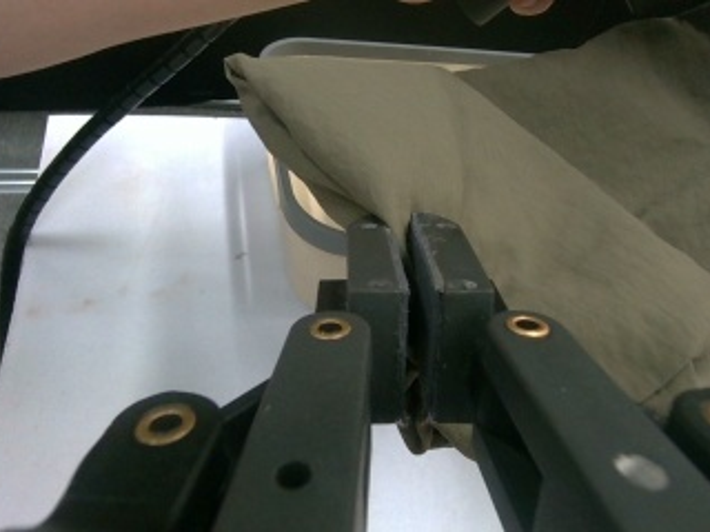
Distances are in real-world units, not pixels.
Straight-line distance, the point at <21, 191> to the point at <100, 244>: 41.9 inches.
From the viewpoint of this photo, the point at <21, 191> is 45.7 inches away.
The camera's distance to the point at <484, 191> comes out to 6.1 inches.
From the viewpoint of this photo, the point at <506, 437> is 2.9 inches away.
